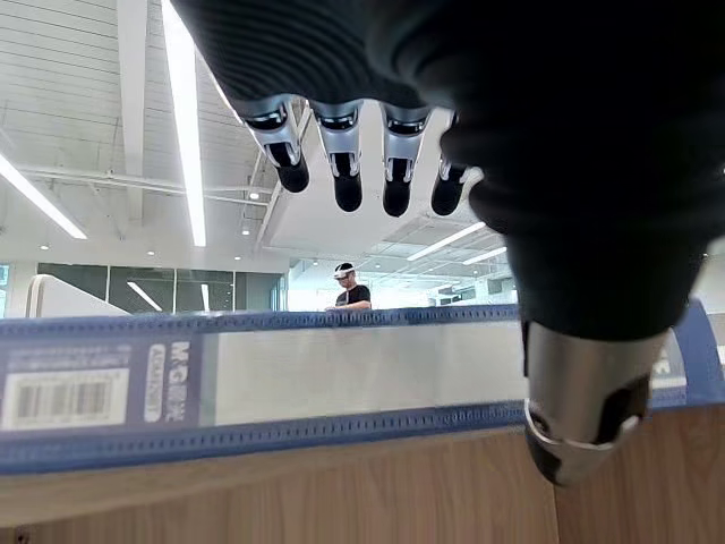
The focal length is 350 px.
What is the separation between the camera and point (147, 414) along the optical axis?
0.307 feet

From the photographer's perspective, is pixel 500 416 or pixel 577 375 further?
pixel 500 416

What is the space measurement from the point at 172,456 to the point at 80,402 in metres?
0.027

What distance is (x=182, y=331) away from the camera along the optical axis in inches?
3.95

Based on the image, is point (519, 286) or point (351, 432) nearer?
point (519, 286)

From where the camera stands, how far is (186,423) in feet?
0.312

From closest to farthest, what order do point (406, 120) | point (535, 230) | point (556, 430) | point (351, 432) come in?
point (535, 230) < point (556, 430) < point (351, 432) < point (406, 120)

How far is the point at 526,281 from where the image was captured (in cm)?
7.1

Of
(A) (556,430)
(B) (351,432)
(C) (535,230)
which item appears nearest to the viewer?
(C) (535,230)

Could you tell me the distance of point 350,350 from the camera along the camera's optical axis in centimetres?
11.0

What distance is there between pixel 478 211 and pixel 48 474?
0.118 metres

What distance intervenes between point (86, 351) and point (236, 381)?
3.8cm

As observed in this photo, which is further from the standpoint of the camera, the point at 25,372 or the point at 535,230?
the point at 25,372

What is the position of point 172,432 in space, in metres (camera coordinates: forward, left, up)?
(0.094, 0.052, -0.037)

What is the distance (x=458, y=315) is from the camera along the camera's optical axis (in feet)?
0.402

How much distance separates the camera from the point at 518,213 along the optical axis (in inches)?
2.45

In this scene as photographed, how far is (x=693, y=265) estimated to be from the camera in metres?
0.062

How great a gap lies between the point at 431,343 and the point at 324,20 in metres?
0.089

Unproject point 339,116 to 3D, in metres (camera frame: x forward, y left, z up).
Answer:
(0.128, 0.011, 0.063)

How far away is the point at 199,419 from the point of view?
0.315ft

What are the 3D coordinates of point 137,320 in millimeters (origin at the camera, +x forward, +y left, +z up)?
(98, 64, -8)

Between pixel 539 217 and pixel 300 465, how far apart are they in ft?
0.340

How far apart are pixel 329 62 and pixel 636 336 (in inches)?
3.23
